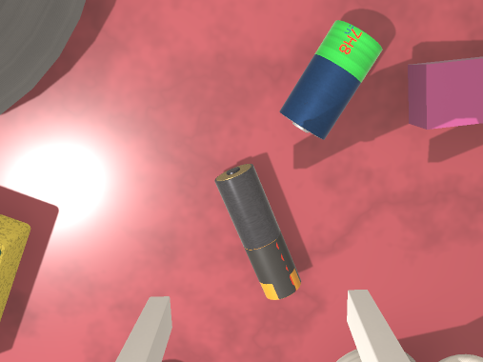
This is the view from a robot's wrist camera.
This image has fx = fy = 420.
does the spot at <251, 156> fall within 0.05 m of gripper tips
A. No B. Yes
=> A. No
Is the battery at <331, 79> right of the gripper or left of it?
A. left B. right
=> B. right
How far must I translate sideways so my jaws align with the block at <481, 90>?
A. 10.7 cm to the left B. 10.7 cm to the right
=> B. 10.7 cm to the right
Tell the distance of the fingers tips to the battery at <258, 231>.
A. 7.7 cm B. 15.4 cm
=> A. 7.7 cm
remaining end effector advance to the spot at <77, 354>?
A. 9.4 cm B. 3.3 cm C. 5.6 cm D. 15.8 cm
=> A. 9.4 cm
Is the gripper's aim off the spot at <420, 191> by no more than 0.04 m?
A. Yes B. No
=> B. No
